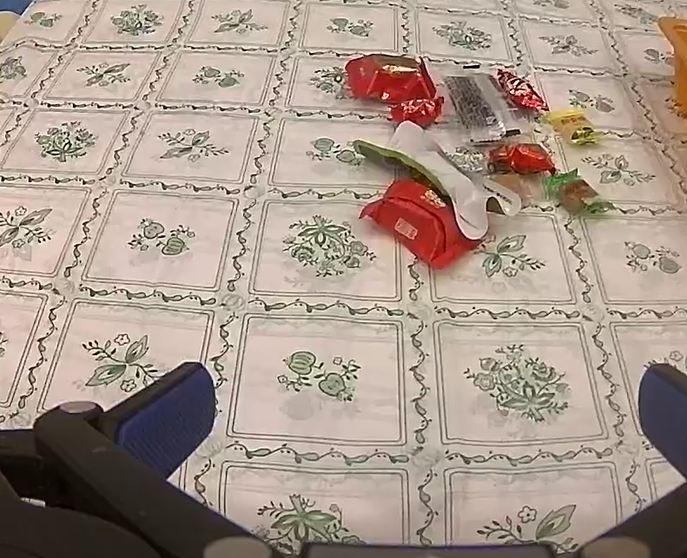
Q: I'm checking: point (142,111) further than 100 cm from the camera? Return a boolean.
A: false
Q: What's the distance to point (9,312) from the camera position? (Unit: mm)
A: 344
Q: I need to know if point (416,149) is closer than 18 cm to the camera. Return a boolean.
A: false
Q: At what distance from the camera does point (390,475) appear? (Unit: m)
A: 0.295
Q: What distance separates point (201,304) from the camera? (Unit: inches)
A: 14.0
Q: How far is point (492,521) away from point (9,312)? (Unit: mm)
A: 284
